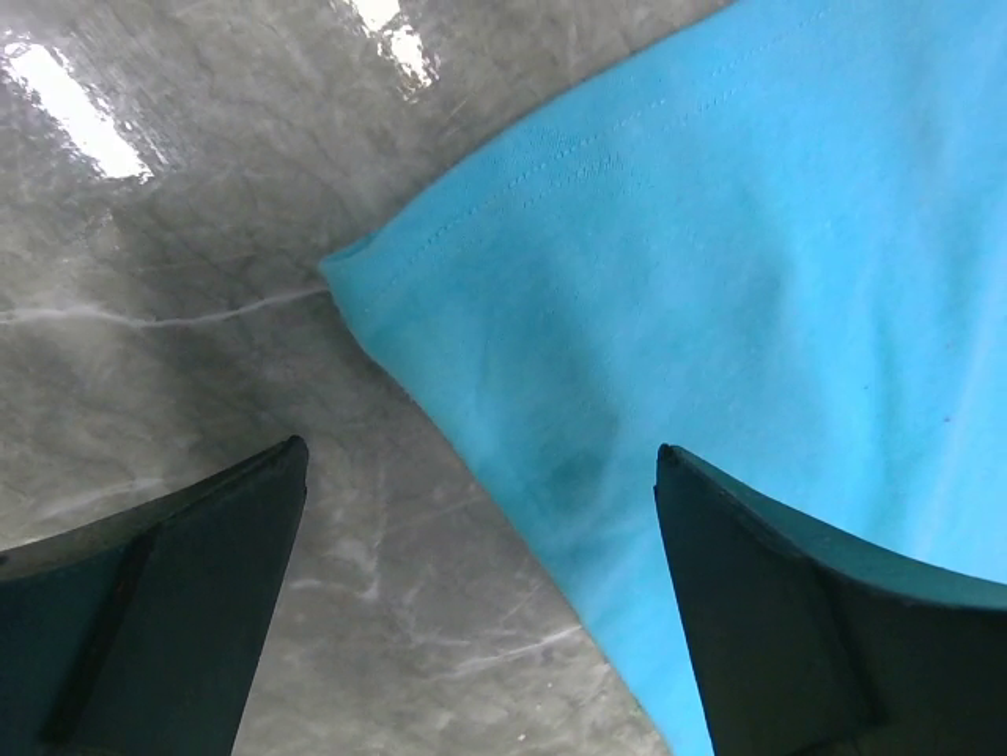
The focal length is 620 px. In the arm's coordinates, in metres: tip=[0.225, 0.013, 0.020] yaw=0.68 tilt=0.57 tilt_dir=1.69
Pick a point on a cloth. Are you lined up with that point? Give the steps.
Cloth: pixel (732, 252)
Spot straight below the gripper: (461, 428)
Error right in the image ≈ 0.074 m
Error up in the image ≈ 0.043 m
Image right, in the arm's axes = (cos(yaw), sin(yaw)) = (cos(0.68), sin(0.68)) = (0.778, 0.629)
Image up, in the arm's axes = (-sin(yaw), cos(yaw)) = (-0.629, 0.778)
Move = error right × image right + error up × image up = 0.074 × (0.778, 0.629) + 0.043 × (-0.629, 0.778) = (0.031, 0.080) m
Target = tip + move = (0.225, 0.013) + (0.031, 0.080) = (0.256, 0.093) m
Distance to move = √(0.031² + 0.080²) = 0.086 m
Lined up (within 0.02 m)? 0.086 ≥ 0.02, so no
